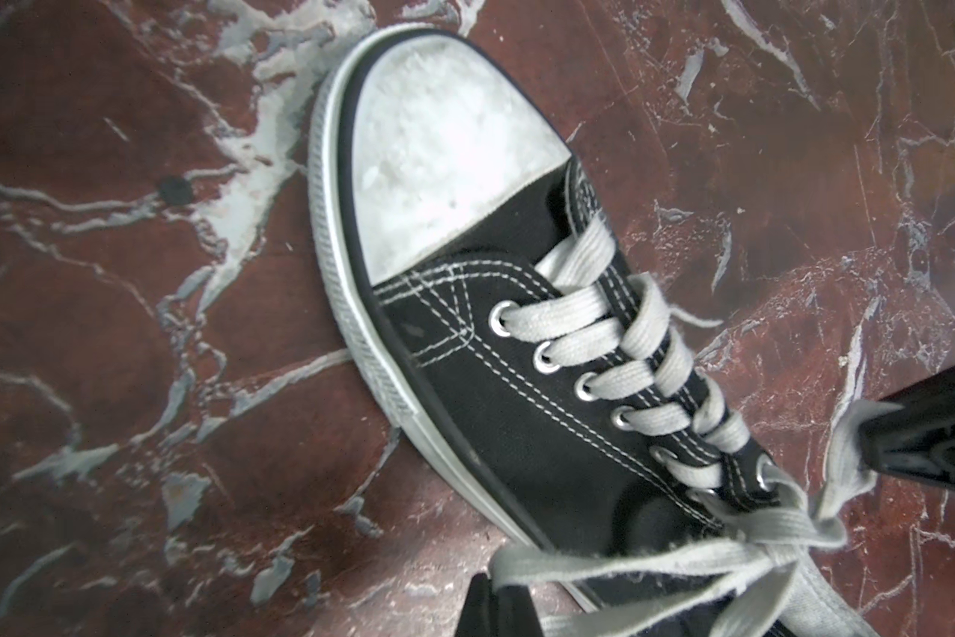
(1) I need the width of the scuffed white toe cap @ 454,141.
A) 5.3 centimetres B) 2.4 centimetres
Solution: A) 5.3 centimetres
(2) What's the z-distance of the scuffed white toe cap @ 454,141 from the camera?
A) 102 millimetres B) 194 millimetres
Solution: A) 102 millimetres
